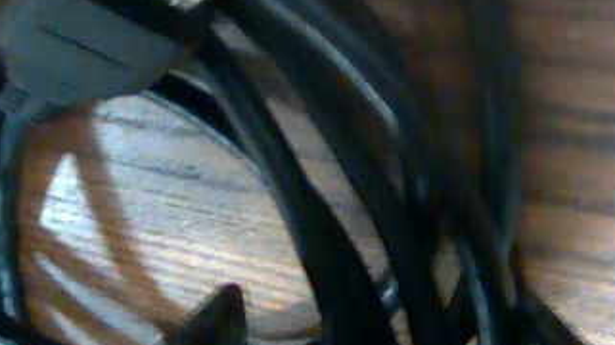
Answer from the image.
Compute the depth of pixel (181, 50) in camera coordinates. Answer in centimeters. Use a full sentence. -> Pixel (181, 50) lies at roughly 8.0 centimeters from the camera.
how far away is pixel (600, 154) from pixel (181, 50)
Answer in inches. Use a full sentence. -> The Euclidean distance from pixel (181, 50) to pixel (600, 154) measures 2.3 inches.
